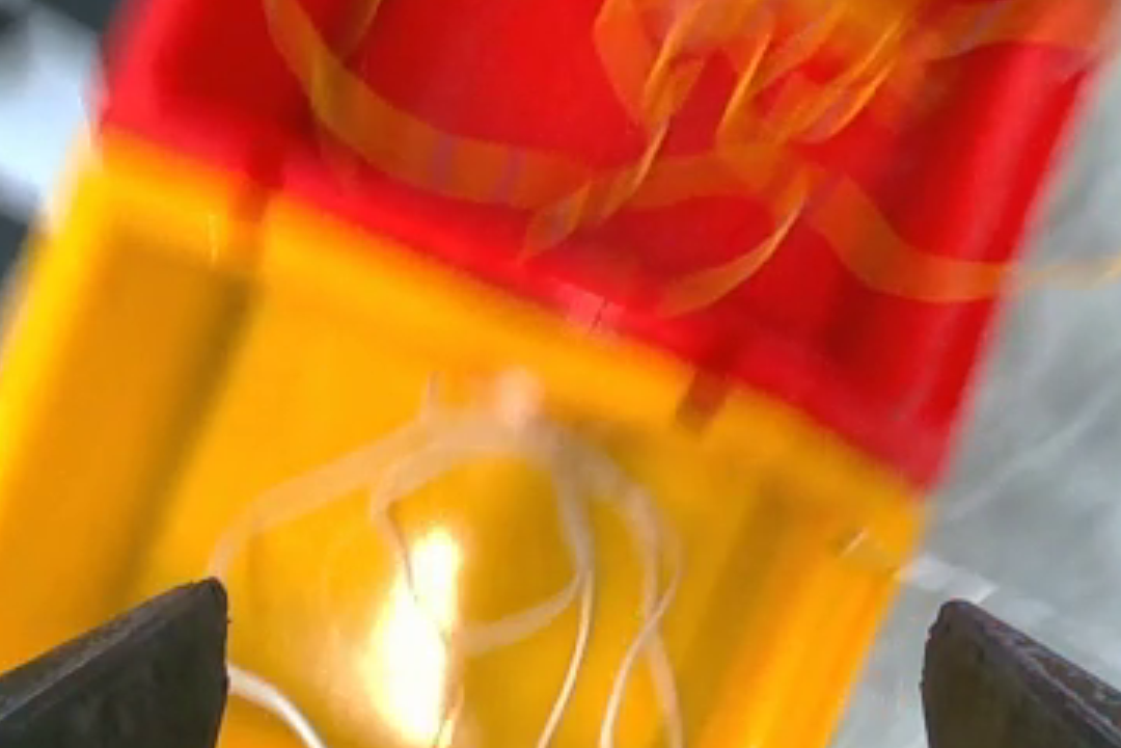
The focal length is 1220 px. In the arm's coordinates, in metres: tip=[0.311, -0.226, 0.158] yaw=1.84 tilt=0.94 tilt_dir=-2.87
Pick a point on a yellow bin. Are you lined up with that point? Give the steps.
Yellow bin: pixel (207, 338)
Going straight down, the gripper lands at: (608, 588)
Error right in the image ≈ -0.094 m
Error up in the image ≈ 0.057 m
Image right, in the arm's axes = (cos(yaw), sin(yaw)) = (cos(1.84), sin(1.84)) = (-0.266, 0.964)
Image up, in the arm's axes = (-sin(yaw), cos(yaw)) = (-0.964, -0.266)
Move = error right × image right + error up × image up = -0.094 × (-0.266, 0.964) + 0.057 × (-0.964, -0.266) = (-0.030, -0.106) m
Target = tip + move = (0.311, -0.226) + (-0.030, -0.106) = (0.281, -0.332) m
Distance to move = √((-0.030)² + (-0.106)²) = 0.110 m
Lined up (within 0.02 m)? 0.110 ≥ 0.02, so no
